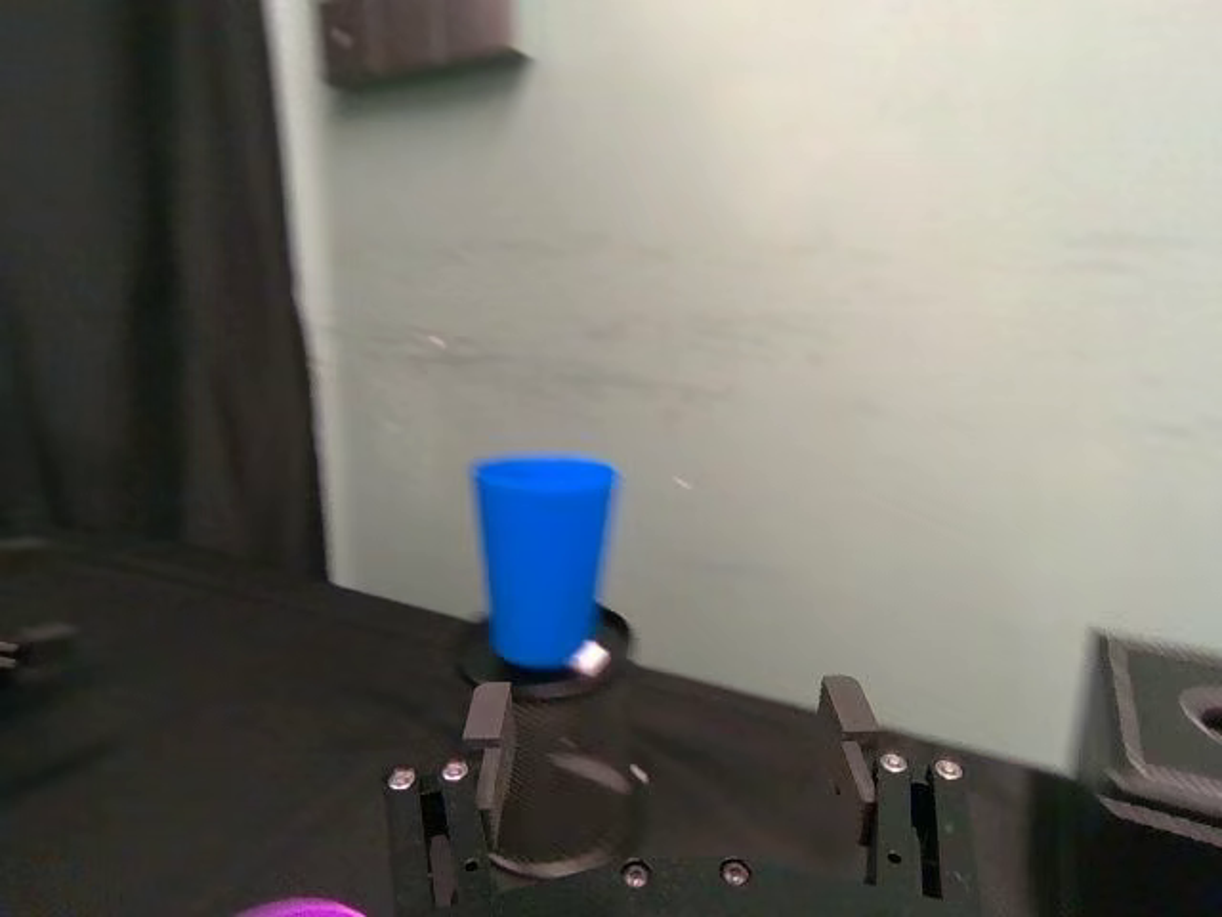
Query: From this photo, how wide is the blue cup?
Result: ~0.049 m.
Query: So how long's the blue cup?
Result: ~0.094 m.
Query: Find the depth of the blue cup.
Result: ~0.293 m.
